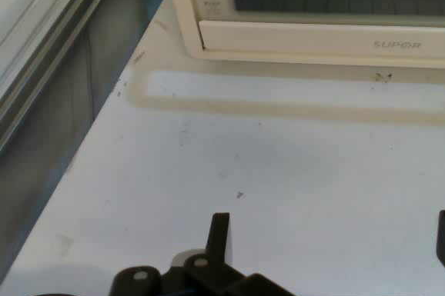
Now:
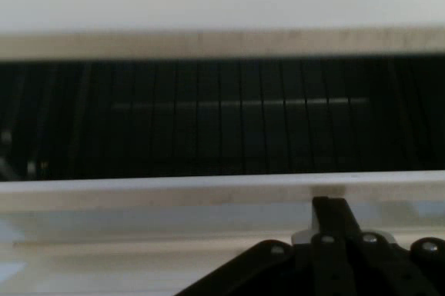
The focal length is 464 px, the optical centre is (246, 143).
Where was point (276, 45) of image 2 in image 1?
out of view
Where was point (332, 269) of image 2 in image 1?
on the gripper
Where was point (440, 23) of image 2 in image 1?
out of view
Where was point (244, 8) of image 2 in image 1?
out of view
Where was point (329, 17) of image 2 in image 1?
out of view
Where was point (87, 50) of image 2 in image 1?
out of view
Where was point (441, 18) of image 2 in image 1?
out of view
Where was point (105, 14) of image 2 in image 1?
out of view
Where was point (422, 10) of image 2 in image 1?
out of view
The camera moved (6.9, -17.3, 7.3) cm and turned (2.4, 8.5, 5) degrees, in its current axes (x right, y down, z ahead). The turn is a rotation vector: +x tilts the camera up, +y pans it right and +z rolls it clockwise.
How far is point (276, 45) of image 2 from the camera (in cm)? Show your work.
Same point in image 1: out of view, so can't triangulate
Depth by eye ≈ 20.5 cm
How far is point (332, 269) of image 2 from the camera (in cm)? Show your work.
Same point in image 1: it moves with the camera, so can't triangulate
Depth by eye ≈ 11.6 cm
